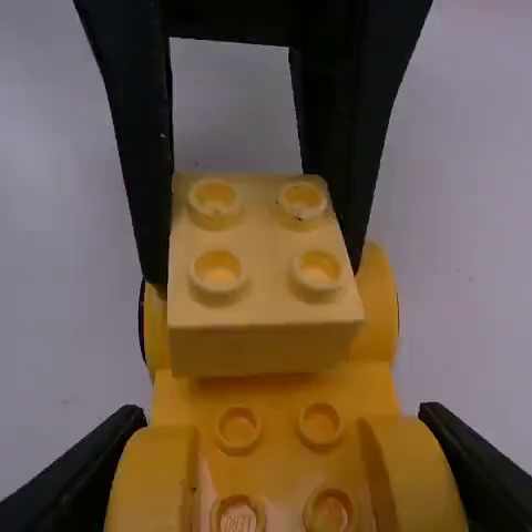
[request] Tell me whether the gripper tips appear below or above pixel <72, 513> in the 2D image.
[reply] above
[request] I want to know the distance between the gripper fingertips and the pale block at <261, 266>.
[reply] 4.0 centimeters
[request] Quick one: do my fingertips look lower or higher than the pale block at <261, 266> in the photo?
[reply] lower
